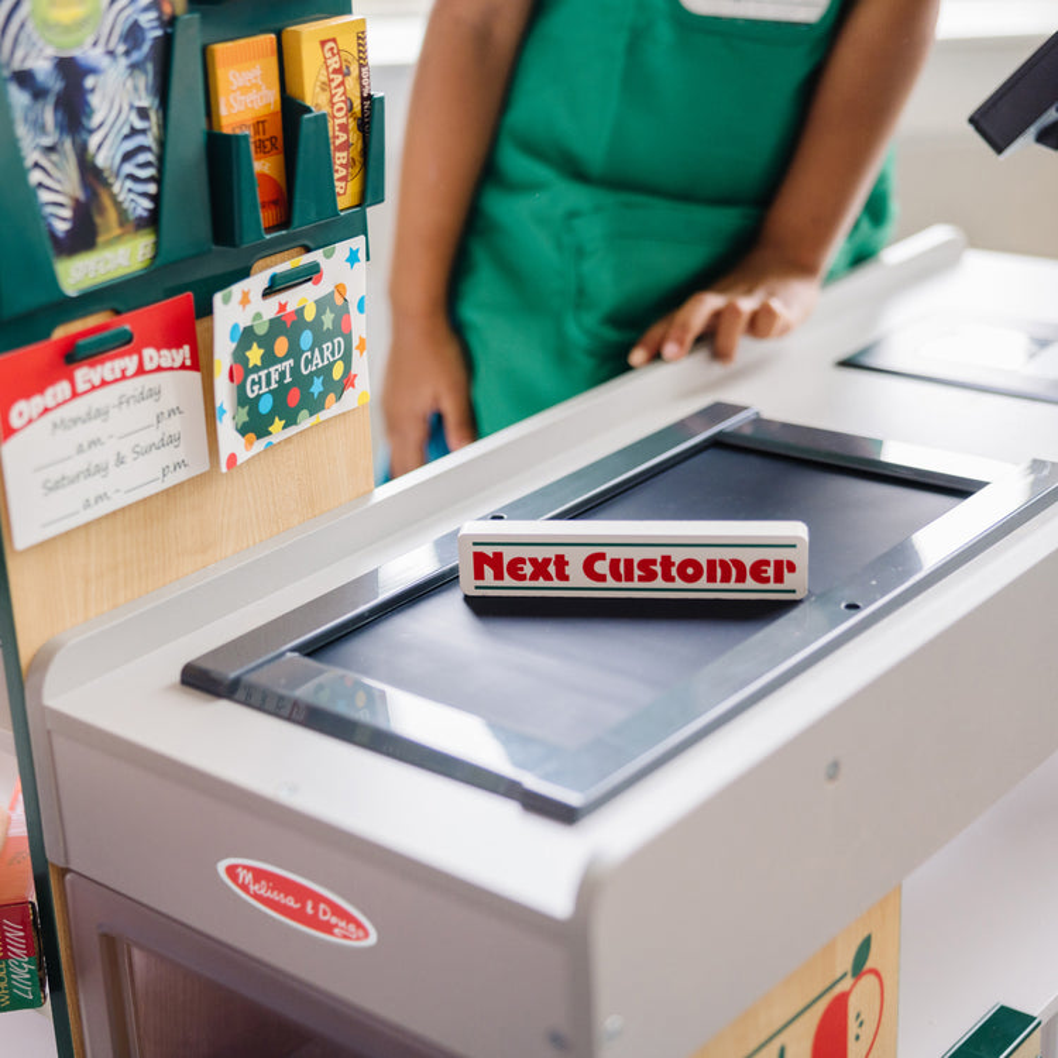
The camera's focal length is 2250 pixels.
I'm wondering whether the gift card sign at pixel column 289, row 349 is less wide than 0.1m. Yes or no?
Yes.
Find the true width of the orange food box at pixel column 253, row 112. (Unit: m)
Somewhere near 0.032m.
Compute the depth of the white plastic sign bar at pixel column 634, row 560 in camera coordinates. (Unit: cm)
I'd estimate 102.8cm.
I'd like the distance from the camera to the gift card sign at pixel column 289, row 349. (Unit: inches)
I'd estimate 41.1in.
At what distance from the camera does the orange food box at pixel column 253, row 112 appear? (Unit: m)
0.993m or so.
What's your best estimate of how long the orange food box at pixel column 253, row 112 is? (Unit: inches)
Roughly 3.3in at its longest.
